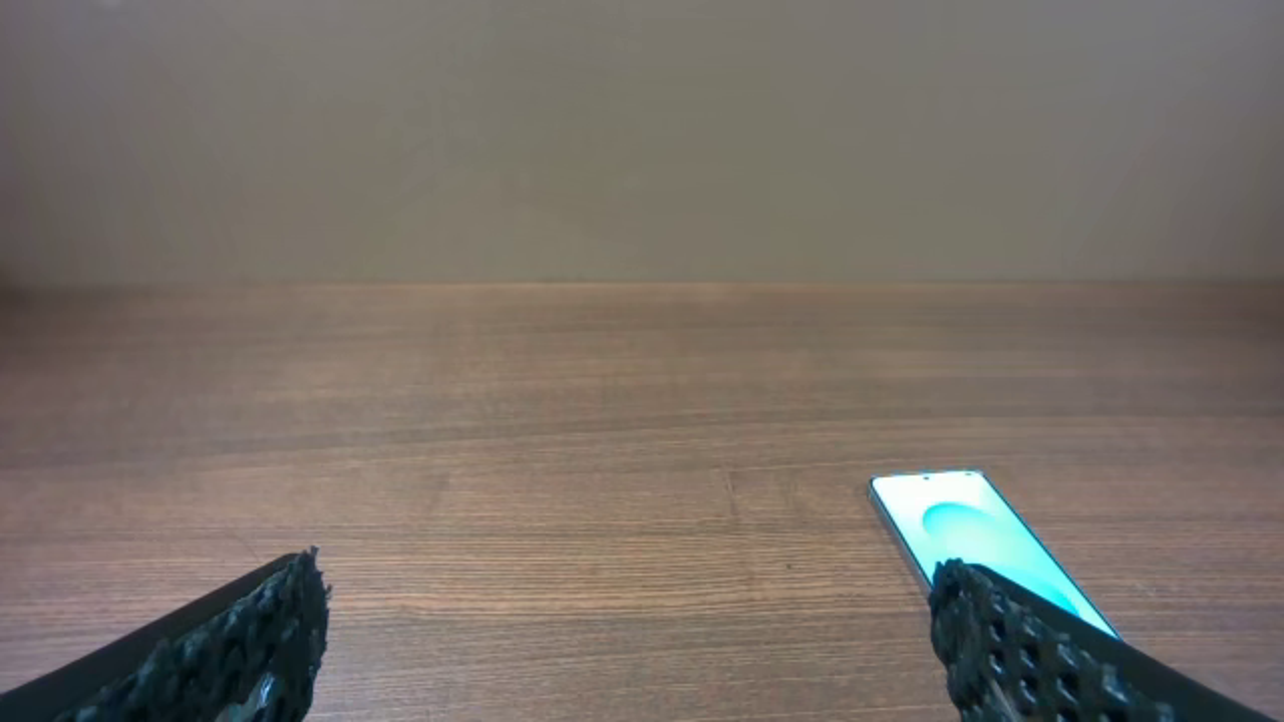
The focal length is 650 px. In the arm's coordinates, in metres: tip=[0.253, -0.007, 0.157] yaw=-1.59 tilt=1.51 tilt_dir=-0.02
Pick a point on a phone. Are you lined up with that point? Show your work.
Phone: at (947, 512)
Going straight down, the gripper lands: below the picture
Offset right in the picture ≈ 0.165 m
Offset up in the picture ≈ 0.197 m
Picture right, in the arm's axes = (cos(yaw), sin(yaw)) = (cos(-1.59), sin(-1.59)) = (-0.019, -1.000)
Picture up, in the arm's axes = (-sin(yaw), cos(yaw)) = (1.000, -0.019)
Move = offset right × picture right + offset up × picture up = 0.165 × (-0.019, -1.000) + 0.197 × (1.000, -0.019) = (0.194, -0.169) m
Goal = tip + move = (0.253, -0.007) + (0.194, -0.169) = (0.447, -0.176) m
Length of the move = √(0.194² + (-0.169)²) = 0.257 m
Lined up (within 0.02 m)? 0.257 ≥ 0.02, so no
